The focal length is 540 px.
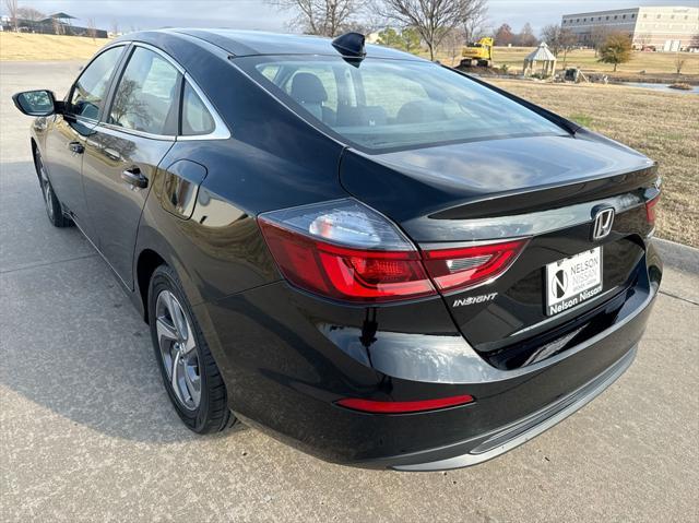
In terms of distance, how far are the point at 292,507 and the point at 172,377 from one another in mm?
831

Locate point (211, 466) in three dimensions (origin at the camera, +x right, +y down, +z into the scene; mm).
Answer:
(-554, 823, 2180)

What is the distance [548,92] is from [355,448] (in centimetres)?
2149

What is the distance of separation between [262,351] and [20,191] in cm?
544

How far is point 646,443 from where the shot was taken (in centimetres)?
241

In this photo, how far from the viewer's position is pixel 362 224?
1501 mm

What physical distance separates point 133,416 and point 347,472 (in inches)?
39.6

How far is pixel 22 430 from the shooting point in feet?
7.60

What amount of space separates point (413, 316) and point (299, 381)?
0.42 meters

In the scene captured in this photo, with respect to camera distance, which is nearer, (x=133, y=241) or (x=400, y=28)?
(x=133, y=241)

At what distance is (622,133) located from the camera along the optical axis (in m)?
9.66

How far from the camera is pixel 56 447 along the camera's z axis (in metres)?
2.24

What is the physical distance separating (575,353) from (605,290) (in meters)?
0.34

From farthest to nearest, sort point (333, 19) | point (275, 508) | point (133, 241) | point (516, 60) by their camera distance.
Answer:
point (516, 60), point (333, 19), point (133, 241), point (275, 508)

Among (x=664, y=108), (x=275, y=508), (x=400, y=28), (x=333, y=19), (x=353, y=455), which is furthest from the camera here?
(x=400, y=28)

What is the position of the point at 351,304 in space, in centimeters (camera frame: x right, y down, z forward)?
(0, 12, 150)

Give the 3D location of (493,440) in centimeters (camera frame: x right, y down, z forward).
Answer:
(46, 57, 174)

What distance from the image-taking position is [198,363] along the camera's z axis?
2160 millimetres

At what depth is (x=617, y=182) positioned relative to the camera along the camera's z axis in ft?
6.10

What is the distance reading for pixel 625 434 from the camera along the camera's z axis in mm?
2461

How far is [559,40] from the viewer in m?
65.9

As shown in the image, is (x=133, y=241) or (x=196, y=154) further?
(x=133, y=241)

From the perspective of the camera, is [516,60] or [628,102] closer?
[628,102]
